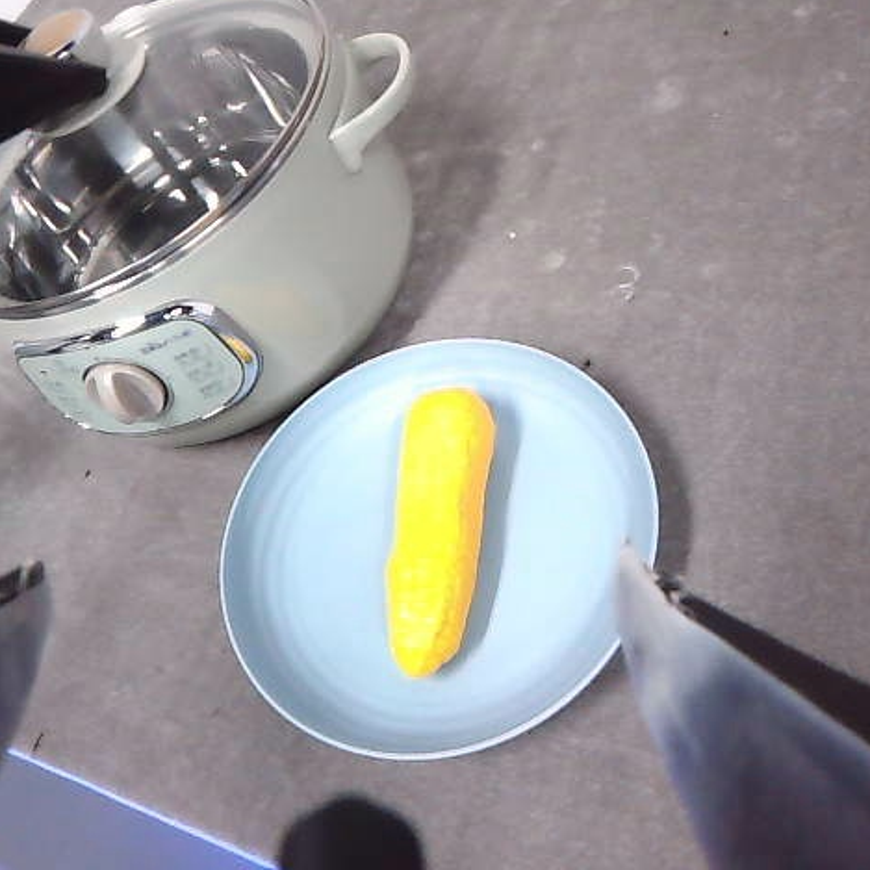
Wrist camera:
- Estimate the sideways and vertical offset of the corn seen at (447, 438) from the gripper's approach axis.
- 4.9 cm right, then 6.7 cm down.
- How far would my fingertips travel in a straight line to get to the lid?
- Roughly 43.4 cm.
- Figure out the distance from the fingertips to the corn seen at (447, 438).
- Roughly 23.8 cm.
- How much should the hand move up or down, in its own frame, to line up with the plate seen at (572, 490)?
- 8.8 cm down.
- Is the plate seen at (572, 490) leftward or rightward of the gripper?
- Right.
